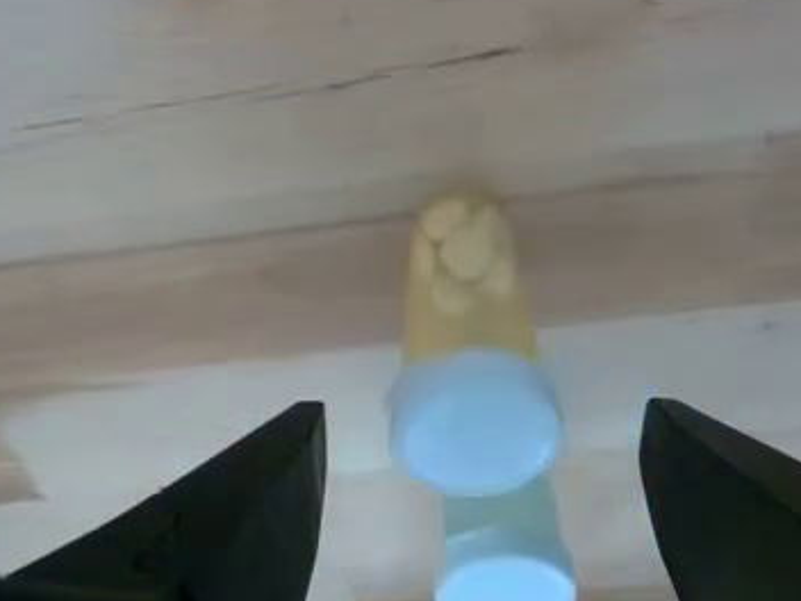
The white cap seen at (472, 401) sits 11.9 cm from the camera.
